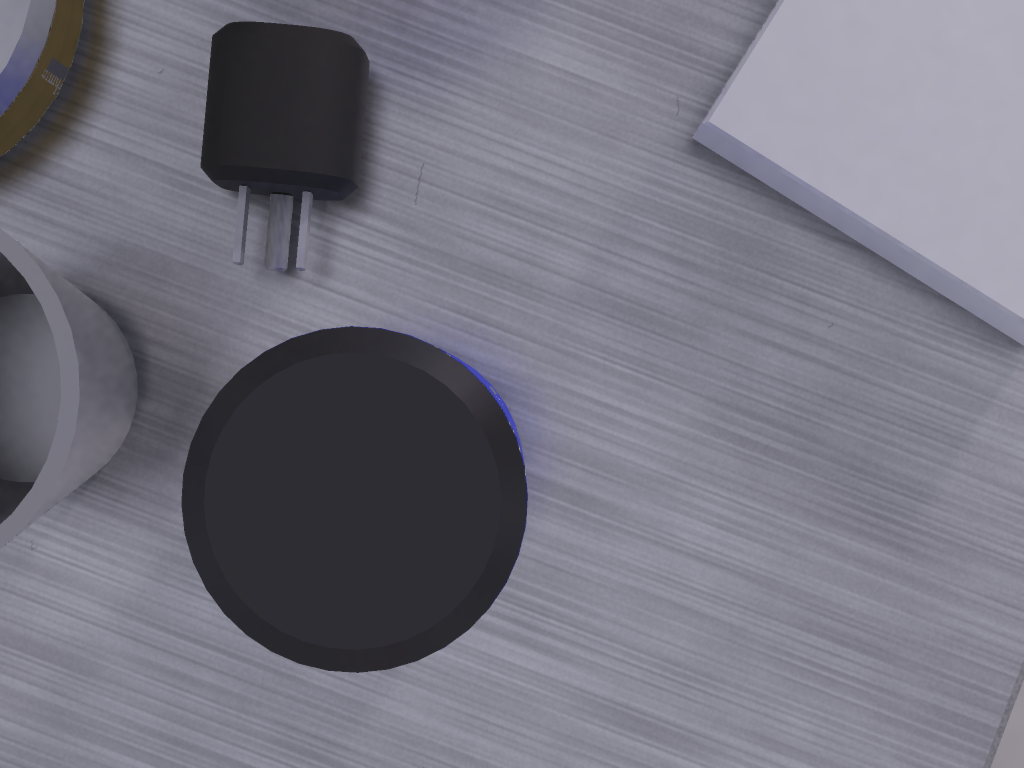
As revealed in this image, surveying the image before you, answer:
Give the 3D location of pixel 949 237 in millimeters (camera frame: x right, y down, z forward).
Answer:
(87, -29, 442)

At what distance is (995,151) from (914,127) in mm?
17

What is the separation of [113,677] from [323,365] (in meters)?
0.159

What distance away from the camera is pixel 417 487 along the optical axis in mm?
336

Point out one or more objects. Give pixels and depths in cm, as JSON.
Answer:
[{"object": "charger", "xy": [284, 124], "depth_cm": 43.1}]

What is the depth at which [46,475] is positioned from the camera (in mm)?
356

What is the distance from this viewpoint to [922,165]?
0.442m

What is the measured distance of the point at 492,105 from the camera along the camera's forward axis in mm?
470

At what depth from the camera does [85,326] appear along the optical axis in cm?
38.5

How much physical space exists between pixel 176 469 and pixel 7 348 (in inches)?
1.71

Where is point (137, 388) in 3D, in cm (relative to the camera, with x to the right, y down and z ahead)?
(-7.9, 0.1, 47.0)

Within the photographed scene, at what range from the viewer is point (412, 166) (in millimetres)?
470

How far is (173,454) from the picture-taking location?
1.541 feet

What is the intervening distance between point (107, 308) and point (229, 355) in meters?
0.028

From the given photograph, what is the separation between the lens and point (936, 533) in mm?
470
